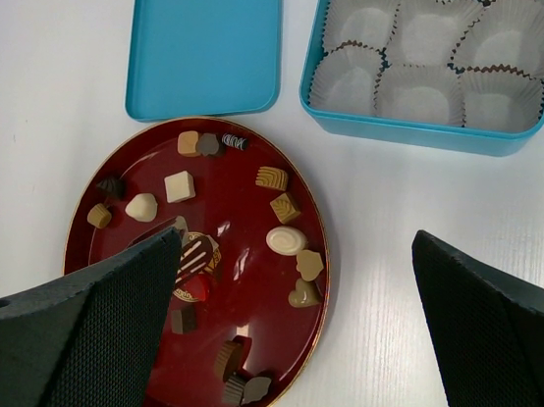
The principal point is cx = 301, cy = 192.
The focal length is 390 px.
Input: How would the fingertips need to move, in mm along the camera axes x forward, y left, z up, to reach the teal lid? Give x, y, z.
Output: (276, 104, 186)
